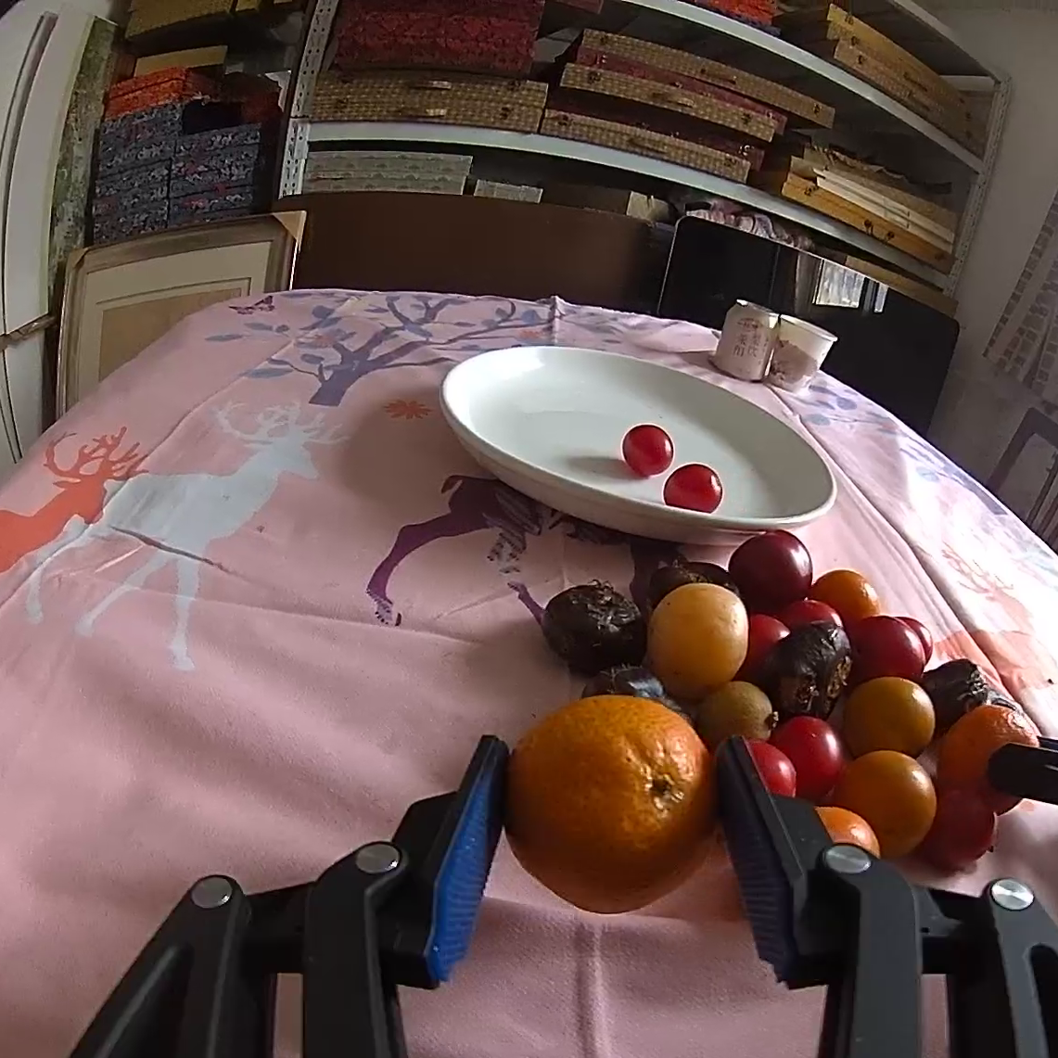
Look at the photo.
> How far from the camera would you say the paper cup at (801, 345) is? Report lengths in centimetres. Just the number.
59.8
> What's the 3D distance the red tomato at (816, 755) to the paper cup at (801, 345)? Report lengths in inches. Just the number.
22.7
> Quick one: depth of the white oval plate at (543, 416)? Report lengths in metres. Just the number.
0.379
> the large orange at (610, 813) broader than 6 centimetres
no
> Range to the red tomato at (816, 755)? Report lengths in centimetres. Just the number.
17.6
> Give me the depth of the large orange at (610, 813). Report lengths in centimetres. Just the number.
10.1
